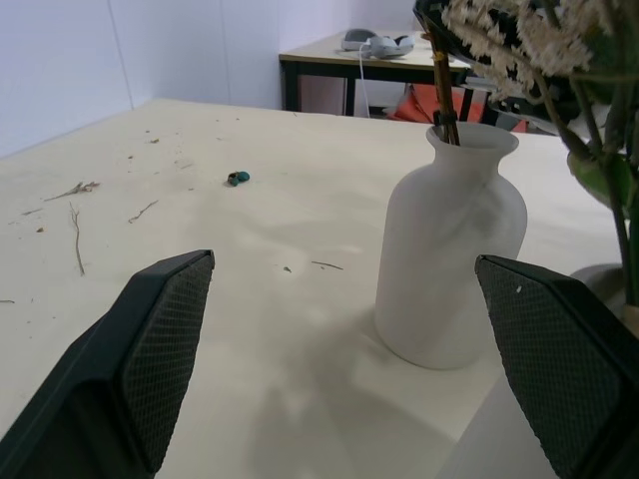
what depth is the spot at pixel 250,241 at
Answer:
Relative to the camera, the spot at pixel 250,241 sits at a depth of 14.9 in.
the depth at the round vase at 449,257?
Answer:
Seen from the camera, the round vase at 449,257 lies at a depth of 8.4 in.
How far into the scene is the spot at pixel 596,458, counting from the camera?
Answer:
The spot at pixel 596,458 has a depth from the camera of 2.5 in.
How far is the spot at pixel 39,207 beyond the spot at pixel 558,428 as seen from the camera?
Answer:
Subtracting the depth of the spot at pixel 558,428 from that of the spot at pixel 39,207 gives 14.2 in.
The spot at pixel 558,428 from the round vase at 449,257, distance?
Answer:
The round vase at 449,257 lies at a distance from the spot at pixel 558,428 of about 5.8 in.
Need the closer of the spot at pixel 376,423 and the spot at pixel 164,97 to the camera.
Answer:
In the comparison between the spot at pixel 376,423 and the spot at pixel 164,97, the closer to the camera is the spot at pixel 376,423.
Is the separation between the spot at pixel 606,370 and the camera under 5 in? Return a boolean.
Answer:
True
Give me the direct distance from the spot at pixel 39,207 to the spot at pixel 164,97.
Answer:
The actual distance between the spot at pixel 39,207 and the spot at pixel 164,97 is close to 18.6 in.
